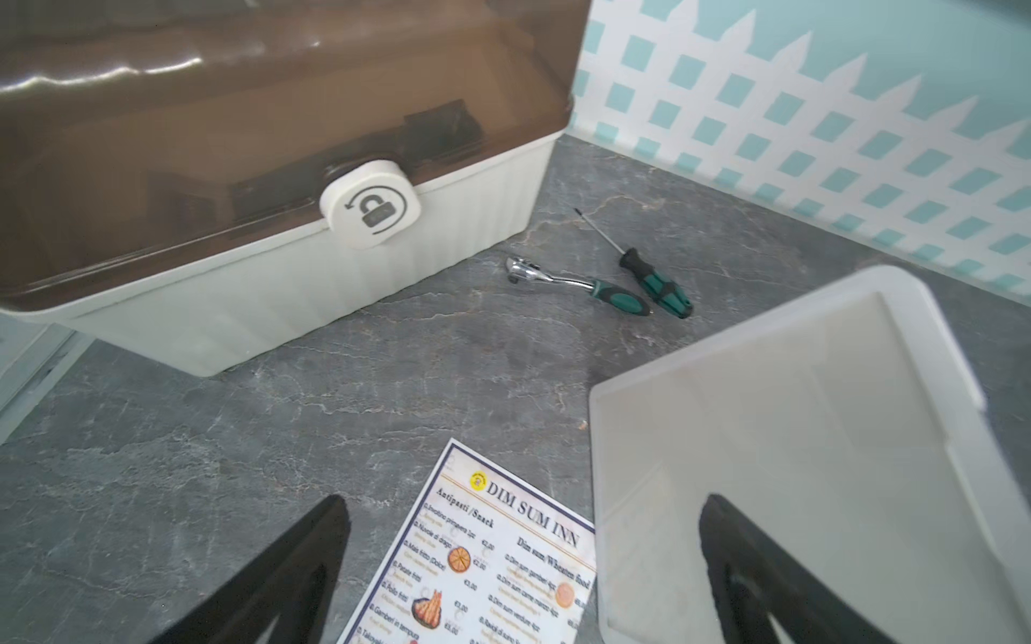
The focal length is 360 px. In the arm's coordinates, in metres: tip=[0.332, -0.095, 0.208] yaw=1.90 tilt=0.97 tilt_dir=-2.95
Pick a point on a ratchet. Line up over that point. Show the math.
Ratchet: at (575, 285)
Spot straight below the gripper: (467, 516)
Offset right in the picture ≈ 0.092 m
Offset up in the picture ≈ 0.186 m
Picture right, in the arm's axes = (cos(yaw), sin(yaw)) = (cos(1.90), sin(1.90)) = (-0.323, 0.946)
Picture up, in the arm's axes = (-sin(yaw), cos(yaw)) = (-0.946, -0.323)
Move = offset right × picture right + offset up × picture up = 0.092 × (-0.323, 0.946) + 0.186 × (-0.946, -0.323) = (-0.206, 0.027) m
Target = tip + move = (0.332, -0.095) + (-0.206, 0.027) = (0.126, -0.068) m
Length of the move = √((-0.206)² + 0.027²) = 0.208 m
Lined up before moving (within 0.02 m)? 0.208 ≥ 0.02, so no
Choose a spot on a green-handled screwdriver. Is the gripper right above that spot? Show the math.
Green-handled screwdriver: at (653, 280)
Spot straight below the gripper: (467, 516)
Offset right in the picture ≈ 0.173 m
Offset up in the picture ≈ 0.198 m
Picture right, in the arm's axes = (cos(yaw), sin(yaw)) = (cos(1.90), sin(1.90)) = (-0.323, 0.946)
Picture up, in the arm's axes = (-sin(yaw), cos(yaw)) = (-0.946, -0.323)
Move = offset right × picture right + offset up × picture up = 0.173 × (-0.323, 0.946) + 0.198 × (-0.946, -0.323) = (-0.243, 0.100) m
Target = tip + move = (0.332, -0.095) + (-0.243, 0.100) = (0.089, 0.005) m
Length of the move = √((-0.243)² + 0.100²) = 0.263 m
Lined up (within 0.02 m)? 0.263 ≥ 0.02, so no
